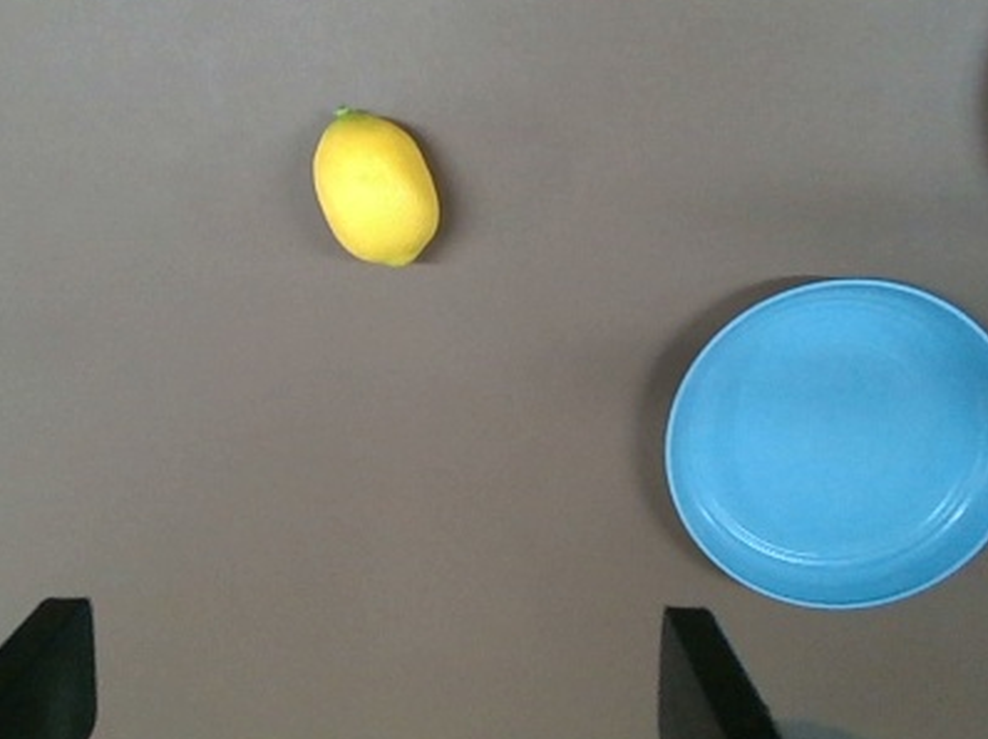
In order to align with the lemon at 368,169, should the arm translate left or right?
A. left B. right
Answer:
A. left
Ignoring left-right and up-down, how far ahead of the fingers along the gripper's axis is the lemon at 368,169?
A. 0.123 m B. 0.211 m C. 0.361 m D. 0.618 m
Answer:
C. 0.361 m
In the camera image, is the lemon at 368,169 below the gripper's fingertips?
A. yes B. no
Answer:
B. no
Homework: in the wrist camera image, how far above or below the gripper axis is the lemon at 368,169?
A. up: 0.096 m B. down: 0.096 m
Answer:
A. up: 0.096 m
